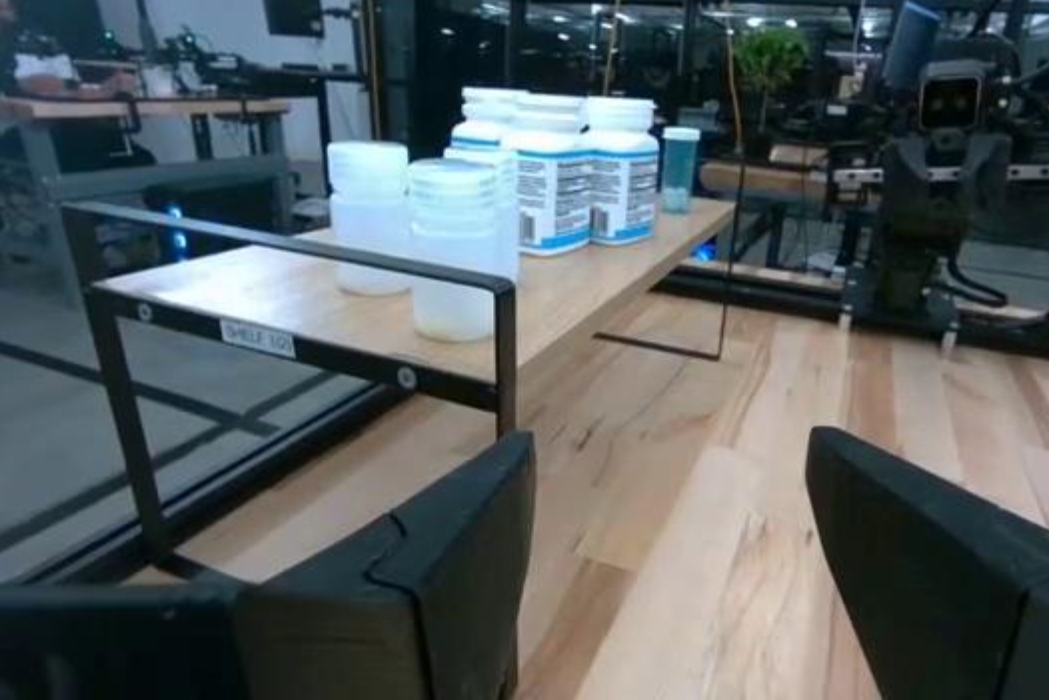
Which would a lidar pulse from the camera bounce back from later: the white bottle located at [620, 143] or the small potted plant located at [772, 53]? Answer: The small potted plant.
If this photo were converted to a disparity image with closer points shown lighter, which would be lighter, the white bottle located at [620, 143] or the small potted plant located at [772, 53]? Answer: The white bottle.
